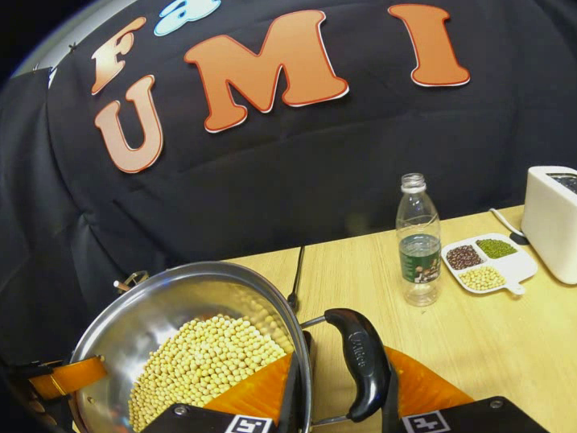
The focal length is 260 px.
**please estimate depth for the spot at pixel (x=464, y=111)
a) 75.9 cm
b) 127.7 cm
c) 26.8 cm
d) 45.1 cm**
d)

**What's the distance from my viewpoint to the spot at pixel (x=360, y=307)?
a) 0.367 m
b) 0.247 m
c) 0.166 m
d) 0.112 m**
a)

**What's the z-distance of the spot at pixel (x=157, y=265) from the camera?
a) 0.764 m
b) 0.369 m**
a)

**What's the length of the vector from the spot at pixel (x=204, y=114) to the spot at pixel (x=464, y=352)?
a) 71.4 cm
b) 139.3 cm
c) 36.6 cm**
a)

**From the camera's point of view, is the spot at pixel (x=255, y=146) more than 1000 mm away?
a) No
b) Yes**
a)

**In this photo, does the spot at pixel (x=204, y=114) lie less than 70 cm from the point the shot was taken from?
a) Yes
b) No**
a)

